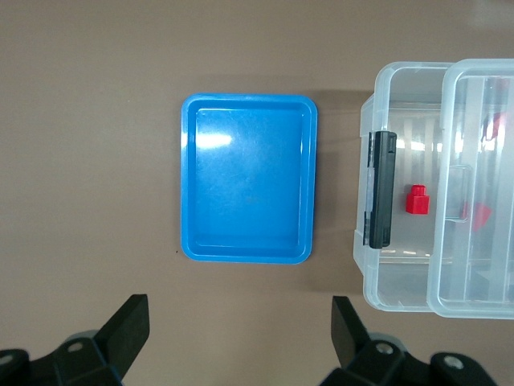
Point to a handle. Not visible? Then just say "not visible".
(381, 189)
